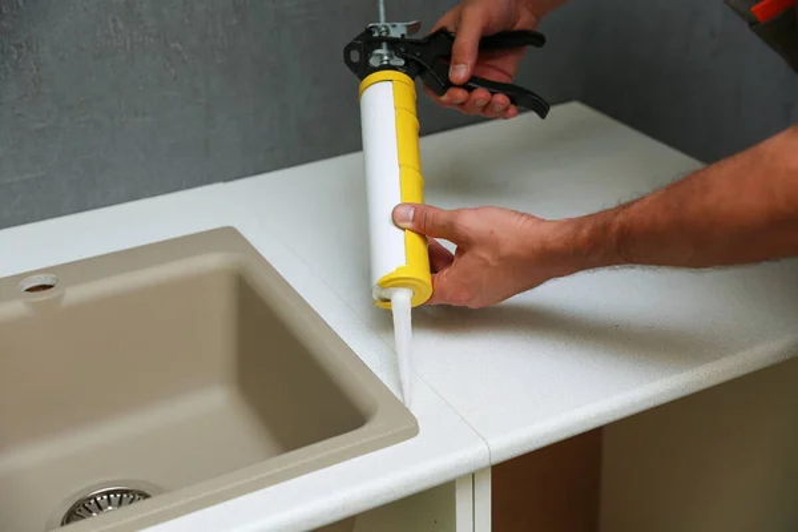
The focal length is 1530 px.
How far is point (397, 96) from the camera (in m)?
1.399
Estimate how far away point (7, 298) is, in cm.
143.8
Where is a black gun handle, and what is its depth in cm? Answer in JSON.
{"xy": [511, 93], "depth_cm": 147.7}
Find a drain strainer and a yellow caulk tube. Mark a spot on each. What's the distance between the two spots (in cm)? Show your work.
Drain strainer: pixel (103, 503), depth ≈ 143.2 cm
Yellow caulk tube: pixel (394, 190), depth ≈ 134.6 cm
Gap across the image ≈ 39.6 cm
Depth gap = 143.2 - 134.6 = 8.6 cm
Total distance = √(gap across the image² + depth gap²) = √(39.6² + 8.6²) = 40.5 cm
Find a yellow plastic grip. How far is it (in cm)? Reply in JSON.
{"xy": [407, 188], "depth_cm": 135.0}
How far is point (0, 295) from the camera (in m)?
1.442
